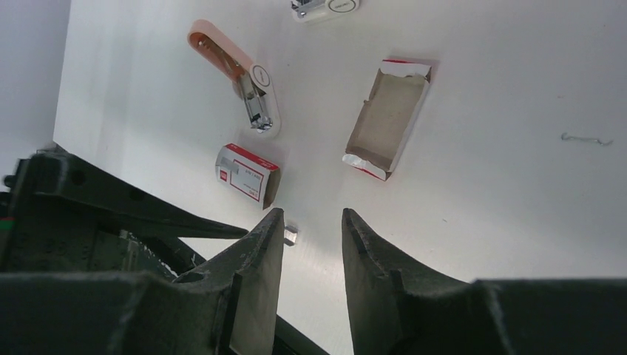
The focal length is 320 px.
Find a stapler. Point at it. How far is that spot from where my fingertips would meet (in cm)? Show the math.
Where the fingertips would meet: at (312, 214), depth ~ 14.9 cm
Stapler: at (247, 73), depth ~ 28.1 cm
Ahead = object depth - fingertip depth = 28.1 - 14.9 = 13.2 cm
Right of the fingertips ~ -5.9 cm
Down from the fingertips ~ -10.9 cm
Distance = sqrt(ahead**2 + right**2 + down**2) = sqrt(13.2**2 + (-5.9)**2 + (-10.9)**2) = 18.1 cm
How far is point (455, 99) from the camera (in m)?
0.206
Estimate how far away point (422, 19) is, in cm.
21.9
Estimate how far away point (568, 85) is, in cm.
17.3
